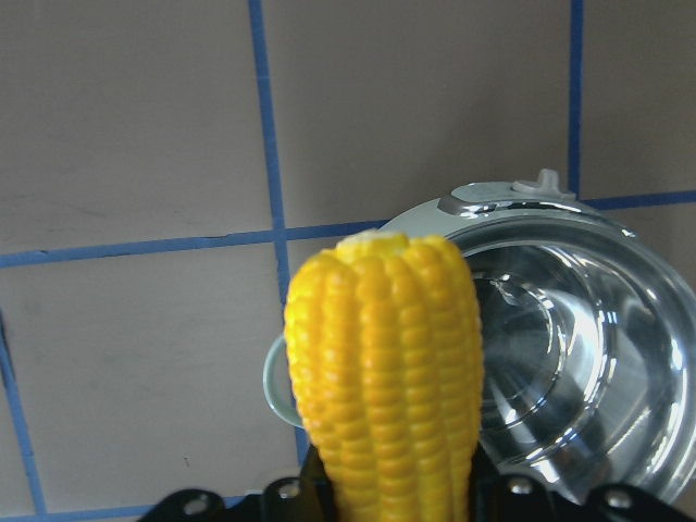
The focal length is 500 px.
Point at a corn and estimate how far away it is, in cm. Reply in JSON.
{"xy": [385, 356], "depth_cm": 10.9}
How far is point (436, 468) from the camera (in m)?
0.12
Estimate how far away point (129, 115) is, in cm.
36.1
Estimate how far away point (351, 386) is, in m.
0.11
